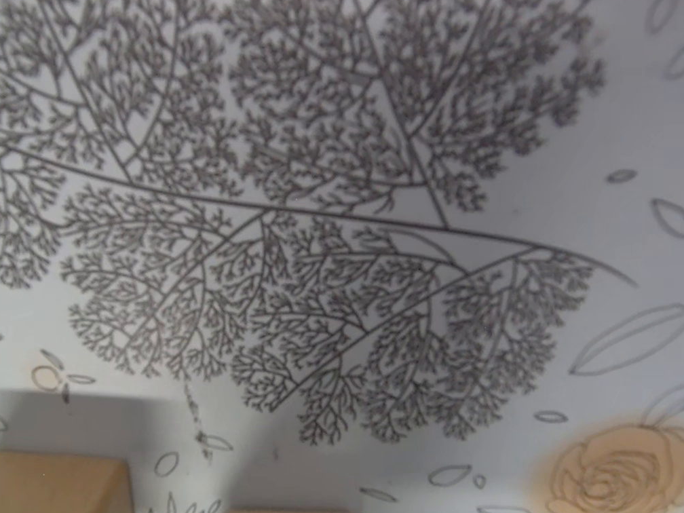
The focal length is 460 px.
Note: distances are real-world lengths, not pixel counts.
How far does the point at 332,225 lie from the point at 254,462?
0.049m

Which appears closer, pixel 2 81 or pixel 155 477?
pixel 2 81

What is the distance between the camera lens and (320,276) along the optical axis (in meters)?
0.080

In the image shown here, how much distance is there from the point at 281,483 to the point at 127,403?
3.6 cm

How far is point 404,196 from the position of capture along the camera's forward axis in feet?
0.252

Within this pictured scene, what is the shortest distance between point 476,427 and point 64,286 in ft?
0.269

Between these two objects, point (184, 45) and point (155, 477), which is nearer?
point (184, 45)

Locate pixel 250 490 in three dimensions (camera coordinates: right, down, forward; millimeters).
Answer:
(-20, 47, 92)

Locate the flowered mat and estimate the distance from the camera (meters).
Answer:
(326,85), 0.071 meters

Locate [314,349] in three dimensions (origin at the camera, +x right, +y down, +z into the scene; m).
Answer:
(-0.005, 0.016, 0.083)

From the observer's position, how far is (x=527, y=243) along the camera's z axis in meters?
0.081

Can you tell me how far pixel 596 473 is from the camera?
96mm

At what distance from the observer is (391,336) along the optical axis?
0.275 feet

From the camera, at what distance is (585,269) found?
83 millimetres

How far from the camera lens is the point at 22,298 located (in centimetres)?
7.6

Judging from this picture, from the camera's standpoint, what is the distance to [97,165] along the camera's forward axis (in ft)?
0.234

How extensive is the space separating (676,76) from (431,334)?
4.8 centimetres
